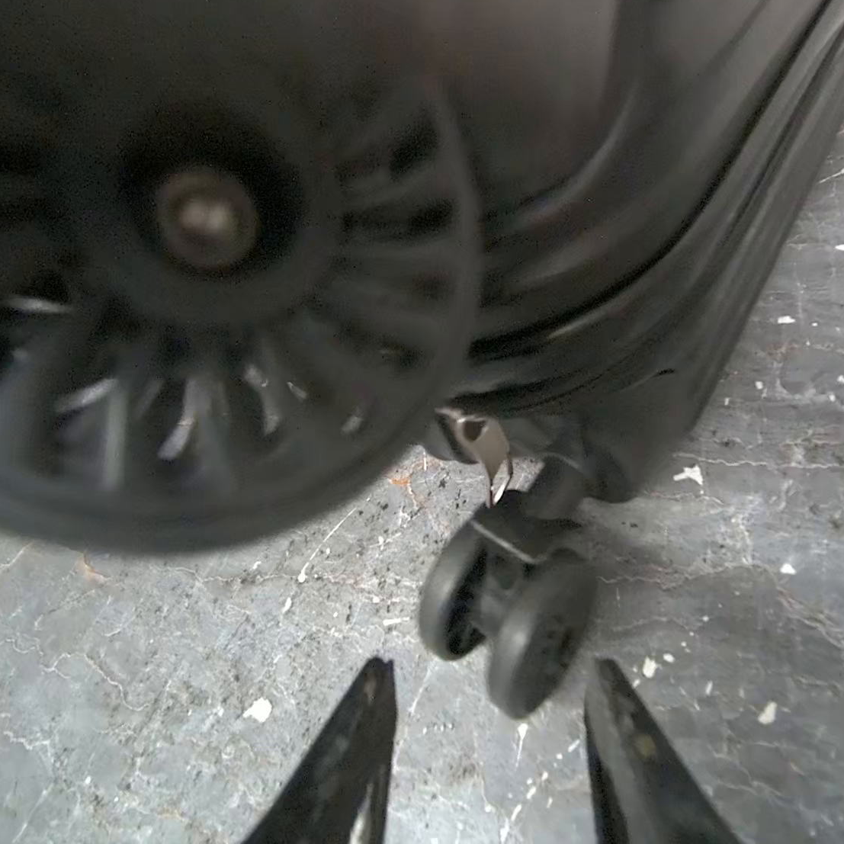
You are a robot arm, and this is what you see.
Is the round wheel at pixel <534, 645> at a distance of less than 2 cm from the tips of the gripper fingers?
no
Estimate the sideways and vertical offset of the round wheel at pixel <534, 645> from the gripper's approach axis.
0.9 cm right, then 3.3 cm down
